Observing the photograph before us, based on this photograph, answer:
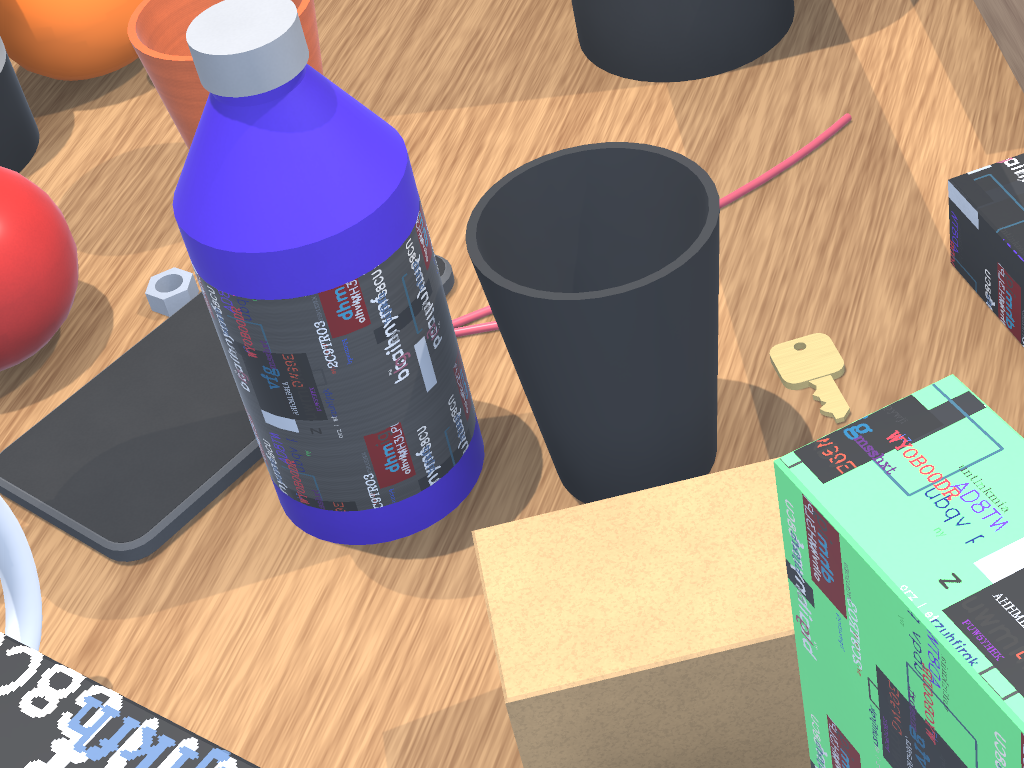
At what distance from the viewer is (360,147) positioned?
1.688 feet

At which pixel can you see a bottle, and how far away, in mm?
(323, 286), 517 mm

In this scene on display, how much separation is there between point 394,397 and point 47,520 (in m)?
0.139

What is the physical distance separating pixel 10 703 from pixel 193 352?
1.317ft

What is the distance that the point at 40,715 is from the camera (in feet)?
0.844

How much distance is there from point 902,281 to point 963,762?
13.32 inches

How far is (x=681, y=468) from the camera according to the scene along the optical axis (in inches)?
22.21

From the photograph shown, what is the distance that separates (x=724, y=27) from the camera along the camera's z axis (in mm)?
727

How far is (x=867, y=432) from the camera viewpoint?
0.333m

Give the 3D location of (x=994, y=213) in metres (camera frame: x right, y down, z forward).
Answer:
(0.150, -0.053, 0.590)

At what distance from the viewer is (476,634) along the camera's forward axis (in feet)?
1.797

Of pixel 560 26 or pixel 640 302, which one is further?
pixel 560 26

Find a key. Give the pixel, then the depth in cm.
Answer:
[813,371], 60.0 cm

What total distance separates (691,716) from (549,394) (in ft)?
0.382

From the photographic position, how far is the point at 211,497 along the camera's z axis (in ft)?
1.991

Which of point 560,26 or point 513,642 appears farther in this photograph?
point 560,26

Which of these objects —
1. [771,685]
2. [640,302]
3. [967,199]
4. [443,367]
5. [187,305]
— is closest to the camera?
[771,685]

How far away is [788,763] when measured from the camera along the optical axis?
479 mm

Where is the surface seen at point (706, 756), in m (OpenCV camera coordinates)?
(0.048, 0.092, 0.472)
